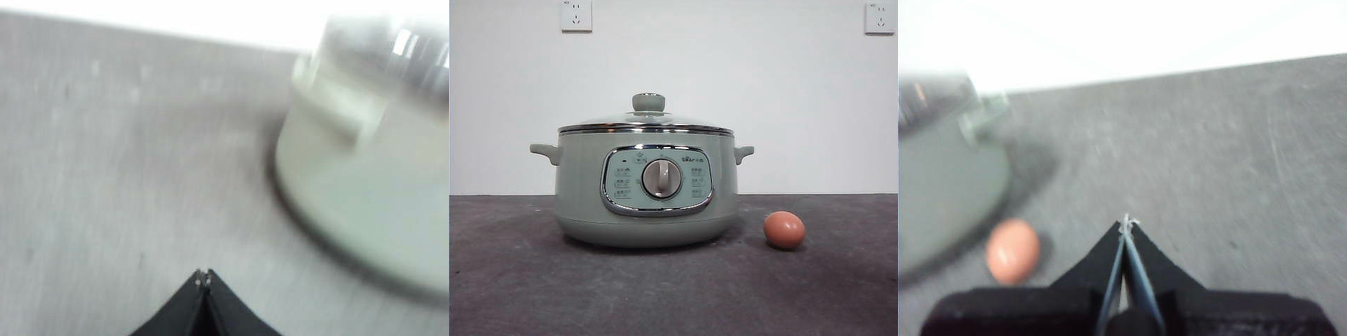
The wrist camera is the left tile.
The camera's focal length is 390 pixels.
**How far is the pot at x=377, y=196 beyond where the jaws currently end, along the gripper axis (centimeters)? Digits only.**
12.3

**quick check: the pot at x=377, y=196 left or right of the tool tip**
right

